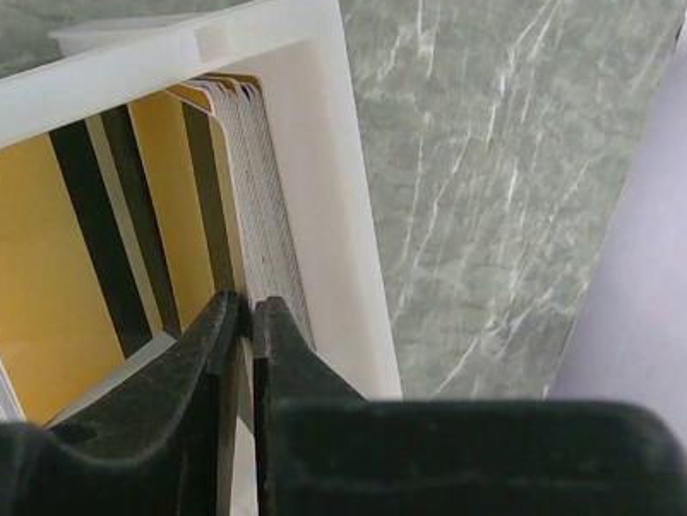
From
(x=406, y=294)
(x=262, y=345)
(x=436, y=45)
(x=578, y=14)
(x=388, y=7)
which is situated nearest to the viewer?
(x=262, y=345)

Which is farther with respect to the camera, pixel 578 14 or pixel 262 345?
pixel 578 14

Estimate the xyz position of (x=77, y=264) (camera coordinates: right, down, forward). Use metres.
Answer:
(-0.078, 0.002, 0.191)

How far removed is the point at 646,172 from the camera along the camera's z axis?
1.603 ft

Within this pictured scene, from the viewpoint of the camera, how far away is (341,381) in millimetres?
94

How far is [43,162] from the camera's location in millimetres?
178

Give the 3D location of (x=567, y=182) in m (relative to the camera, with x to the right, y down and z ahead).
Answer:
(0.124, -0.043, 0.387)

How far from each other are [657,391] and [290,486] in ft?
1.53

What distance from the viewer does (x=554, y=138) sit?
367 millimetres

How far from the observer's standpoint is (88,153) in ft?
0.61

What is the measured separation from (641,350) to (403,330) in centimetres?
21.7

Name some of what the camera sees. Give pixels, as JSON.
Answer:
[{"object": "white tray", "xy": [324, 160]}]

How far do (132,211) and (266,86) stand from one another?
67 millimetres

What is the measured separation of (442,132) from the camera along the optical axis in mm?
305

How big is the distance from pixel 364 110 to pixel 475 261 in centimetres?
11.3

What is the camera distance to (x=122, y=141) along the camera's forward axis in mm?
189

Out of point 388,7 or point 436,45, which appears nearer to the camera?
point 388,7

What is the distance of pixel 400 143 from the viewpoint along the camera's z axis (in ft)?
0.94
